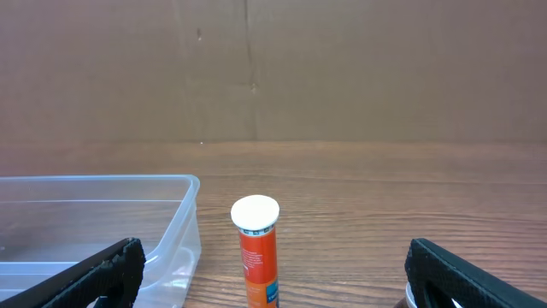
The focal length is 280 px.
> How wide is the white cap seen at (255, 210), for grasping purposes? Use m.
0.033 m
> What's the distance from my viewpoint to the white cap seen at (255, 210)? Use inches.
7.8 in
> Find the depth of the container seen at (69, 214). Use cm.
36.3 cm
